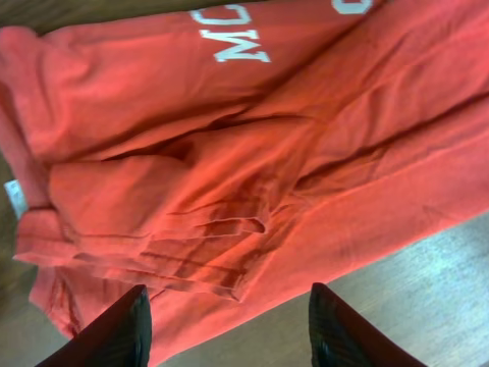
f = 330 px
distance from fingertips to the small white tag: 9.3 inches
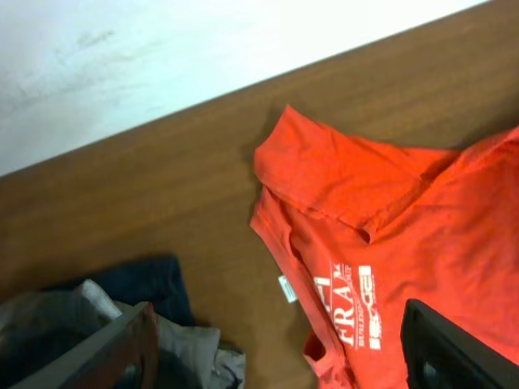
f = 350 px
distance from fingertips to the red shirt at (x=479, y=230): 16.4 inches
